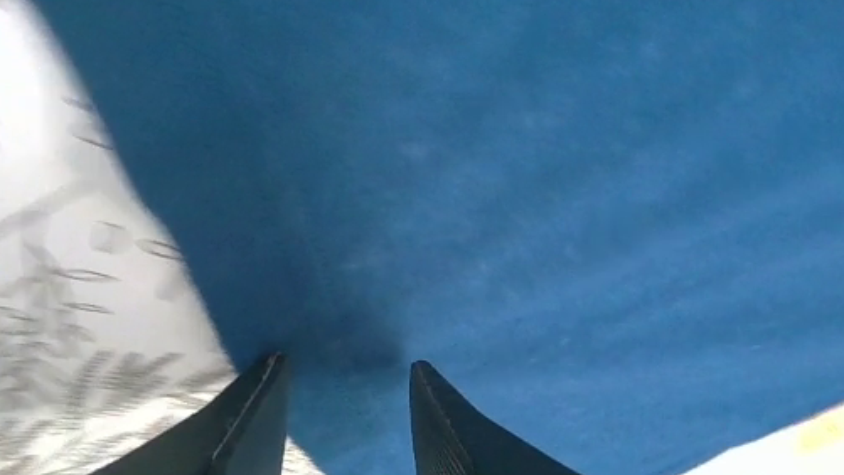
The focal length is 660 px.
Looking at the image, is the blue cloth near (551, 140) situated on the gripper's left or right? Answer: right
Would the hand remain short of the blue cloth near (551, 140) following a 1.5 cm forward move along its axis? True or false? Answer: true
